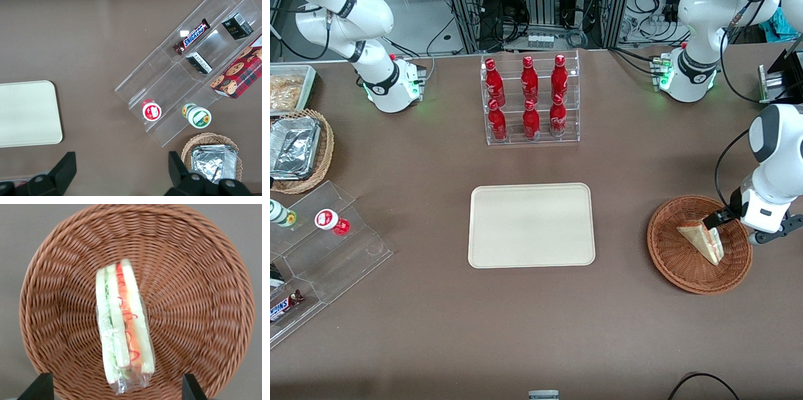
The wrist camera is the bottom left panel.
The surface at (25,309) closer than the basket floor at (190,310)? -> yes
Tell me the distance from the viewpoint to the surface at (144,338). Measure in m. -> Around 0.223 metres.
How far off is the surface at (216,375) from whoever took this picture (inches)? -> Close to 11.3 inches.
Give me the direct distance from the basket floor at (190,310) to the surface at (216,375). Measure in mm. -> Just about 94 millimetres.
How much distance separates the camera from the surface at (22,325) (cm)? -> Somewhere near 27.5 centimetres.
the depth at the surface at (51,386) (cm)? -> The camera is 14.8 centimetres from the surface at (51,386).
